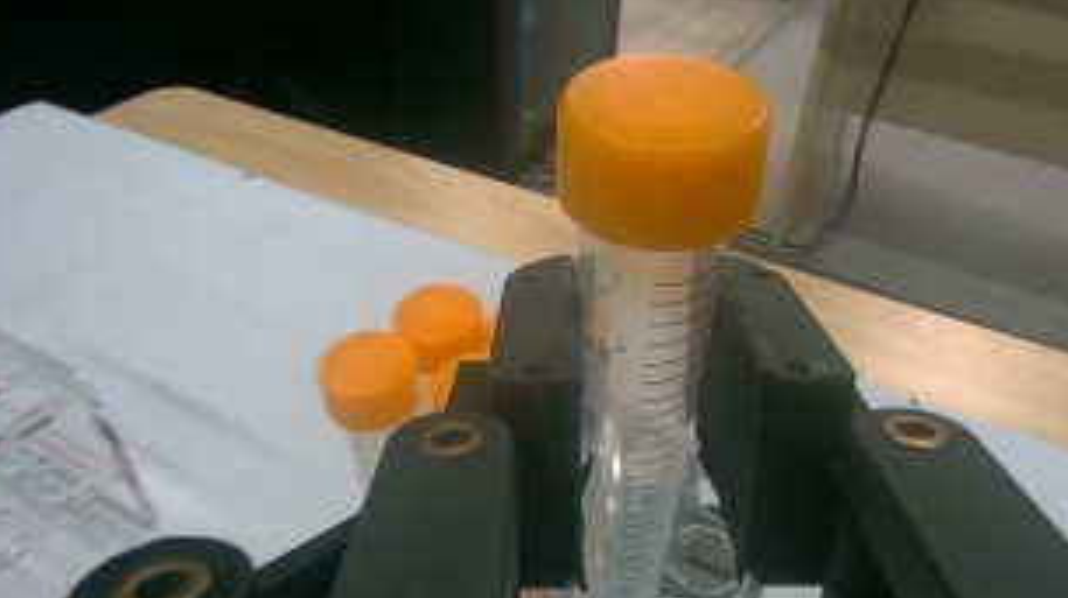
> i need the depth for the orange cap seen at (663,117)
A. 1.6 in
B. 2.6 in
B.
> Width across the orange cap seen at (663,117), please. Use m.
0.018 m
